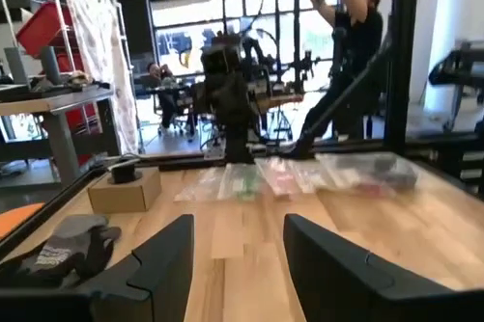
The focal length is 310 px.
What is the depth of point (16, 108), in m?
1.306
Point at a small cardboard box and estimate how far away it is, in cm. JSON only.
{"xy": [127, 198], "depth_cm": 56.5}
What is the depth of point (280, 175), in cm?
60.6
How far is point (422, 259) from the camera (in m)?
0.336
